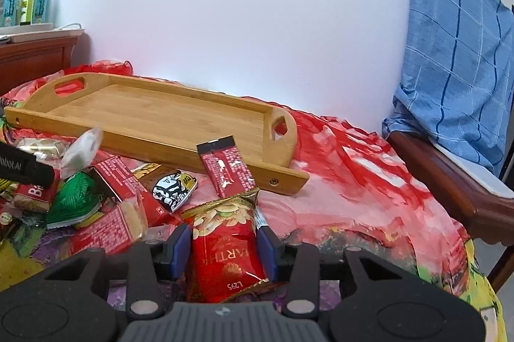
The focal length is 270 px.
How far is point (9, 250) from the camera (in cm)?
14.1
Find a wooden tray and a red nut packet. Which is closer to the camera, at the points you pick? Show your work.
Wooden tray: at (154, 121), depth ≈ 34.2 cm
Red nut packet: at (229, 174), depth ≈ 17.6 cm
Compare the depths: 17.6 < 34.2
Closer: red nut packet
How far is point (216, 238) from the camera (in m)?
0.128
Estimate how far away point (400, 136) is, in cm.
58.1
